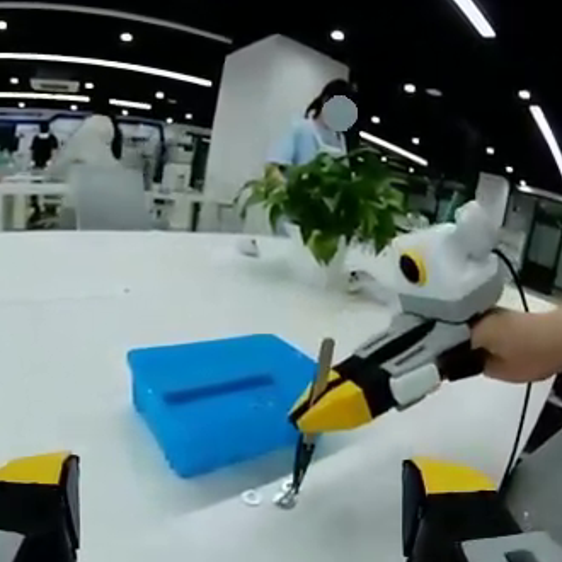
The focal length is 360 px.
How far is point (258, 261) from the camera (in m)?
0.988
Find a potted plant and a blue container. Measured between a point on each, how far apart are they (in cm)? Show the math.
Potted plant: at (344, 201), depth ≈ 72.7 cm
Blue container: at (215, 401), depth ≈ 34.5 cm
Difference across the image ≈ 37.9 cm
Depth difference = 72.7 - 34.5 = 38.2 cm
Straight-line distance = √(difference across the image² + depth difference²) = √(37.9² + 38.2²) = 53.8 cm
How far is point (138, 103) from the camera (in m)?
4.440
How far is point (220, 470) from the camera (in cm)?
25.8
